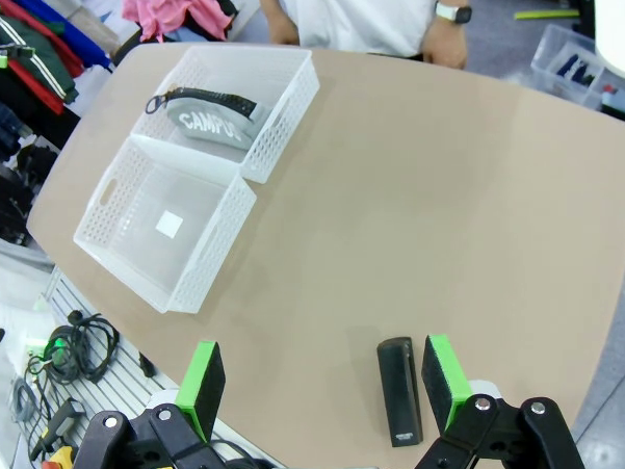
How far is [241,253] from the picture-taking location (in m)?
0.53

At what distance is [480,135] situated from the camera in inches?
18.13

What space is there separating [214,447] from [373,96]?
63.4 centimetres

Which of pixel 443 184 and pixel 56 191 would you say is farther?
pixel 56 191

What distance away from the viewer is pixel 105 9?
3280mm

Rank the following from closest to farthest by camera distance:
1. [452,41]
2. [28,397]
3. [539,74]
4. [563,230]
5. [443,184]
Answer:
[563,230]
[443,184]
[452,41]
[28,397]
[539,74]

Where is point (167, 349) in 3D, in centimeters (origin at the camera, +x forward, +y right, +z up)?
(51.5, -21.4, -17.0)

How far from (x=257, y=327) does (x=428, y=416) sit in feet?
0.79

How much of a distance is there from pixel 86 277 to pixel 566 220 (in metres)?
0.79

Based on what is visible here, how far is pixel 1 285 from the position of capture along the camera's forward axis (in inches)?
58.00

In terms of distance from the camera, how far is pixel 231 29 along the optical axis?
2.29 meters

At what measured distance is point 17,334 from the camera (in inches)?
27.51

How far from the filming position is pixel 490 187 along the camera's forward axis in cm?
43.3

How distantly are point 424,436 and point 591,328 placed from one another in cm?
22.4

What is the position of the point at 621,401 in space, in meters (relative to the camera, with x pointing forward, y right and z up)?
(0.864, 1.032, -0.557)

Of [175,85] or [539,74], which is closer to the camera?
[175,85]

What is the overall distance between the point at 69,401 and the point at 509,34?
225.1cm

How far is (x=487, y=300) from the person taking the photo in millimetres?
390

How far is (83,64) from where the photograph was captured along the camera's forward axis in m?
1.65

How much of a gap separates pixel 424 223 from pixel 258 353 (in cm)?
26.5

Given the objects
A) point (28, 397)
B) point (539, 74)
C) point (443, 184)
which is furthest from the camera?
point (539, 74)

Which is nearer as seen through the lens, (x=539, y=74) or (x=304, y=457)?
(x=304, y=457)

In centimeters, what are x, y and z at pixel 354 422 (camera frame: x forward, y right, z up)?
(39.4, 4.7, -21.4)
